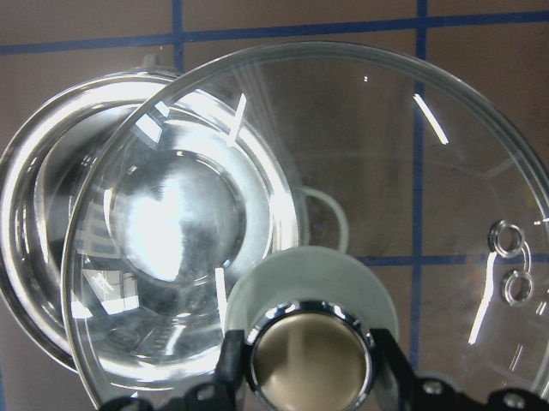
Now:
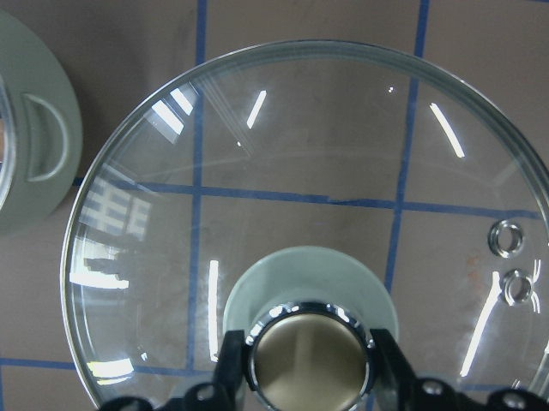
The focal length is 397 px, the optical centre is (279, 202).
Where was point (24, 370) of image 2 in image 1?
out of view
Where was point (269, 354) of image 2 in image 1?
moved
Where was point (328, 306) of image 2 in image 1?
moved
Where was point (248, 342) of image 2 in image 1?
moved
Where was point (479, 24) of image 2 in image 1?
out of view
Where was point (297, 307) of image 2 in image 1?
moved
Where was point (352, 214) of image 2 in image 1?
out of view
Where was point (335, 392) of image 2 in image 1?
moved
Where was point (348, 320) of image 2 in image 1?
moved
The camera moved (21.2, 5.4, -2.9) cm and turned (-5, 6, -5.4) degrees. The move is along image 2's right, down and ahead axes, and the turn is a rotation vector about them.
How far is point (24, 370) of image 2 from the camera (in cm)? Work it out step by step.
Match in image 1: out of view, so can't triangulate
Depth: about 50.4 cm
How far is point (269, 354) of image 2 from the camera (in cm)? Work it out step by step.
Match in image 1: it moved, so can't triangulate
Depth: about 13.9 cm
